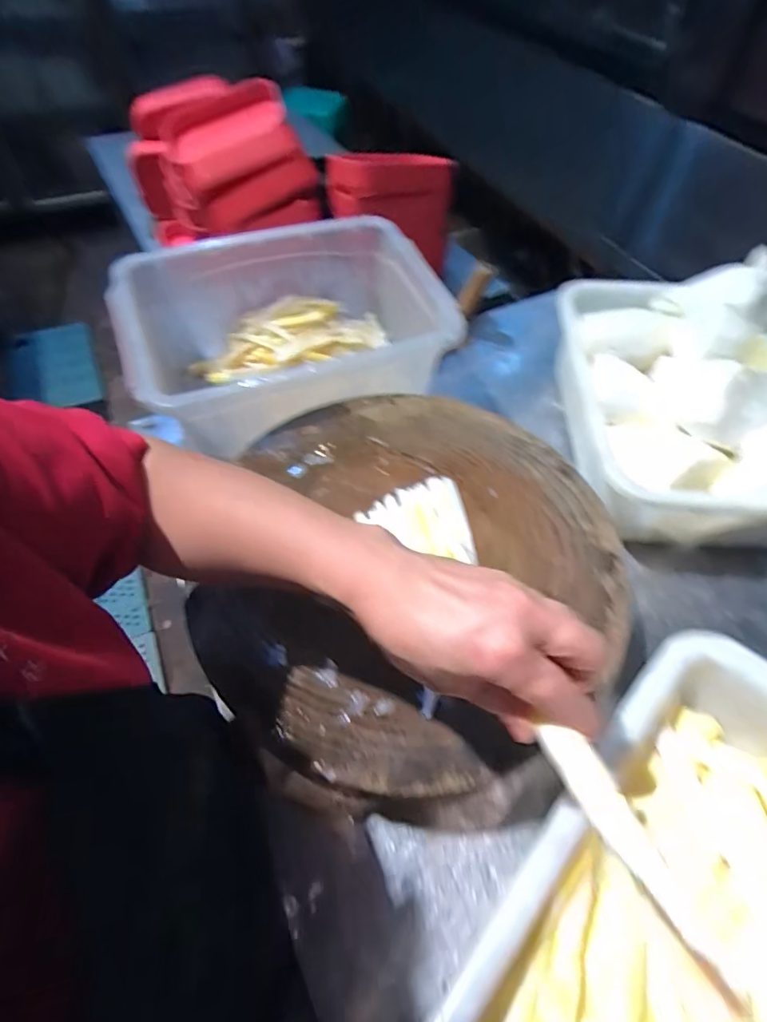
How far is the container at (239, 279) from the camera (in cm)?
62.4
